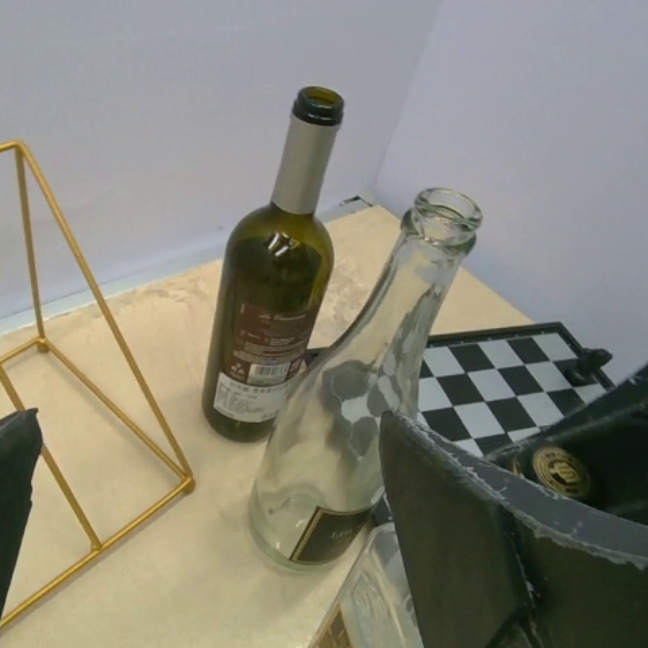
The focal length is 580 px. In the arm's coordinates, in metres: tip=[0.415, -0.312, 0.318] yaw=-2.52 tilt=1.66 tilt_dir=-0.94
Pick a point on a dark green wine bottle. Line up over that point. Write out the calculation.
Dark green wine bottle: at (273, 311)
Where the gripper would land: below the picture
Offset right in the picture ≈ 0.051 m
Offset up in the picture ≈ 0.197 m
Picture right, in the arm's axes = (cos(yaw), sin(yaw)) = (cos(-2.52), sin(-2.52)) = (-0.813, -0.582)
Picture up, in the arm's axes = (-sin(yaw), cos(yaw)) = (0.582, -0.813)
Move = offset right × picture right + offset up × picture up = 0.051 × (-0.813, -0.582) + 0.197 × (0.582, -0.813) = (0.073, -0.190) m
New position = tip + move = (0.415, -0.312) + (0.073, -0.190) = (0.488, -0.502) m
Distance to move = √(0.073² + (-0.190)²) = 0.204 m
Lined up before the move (within 0.02 m)? 0.204 ≥ 0.02, so no
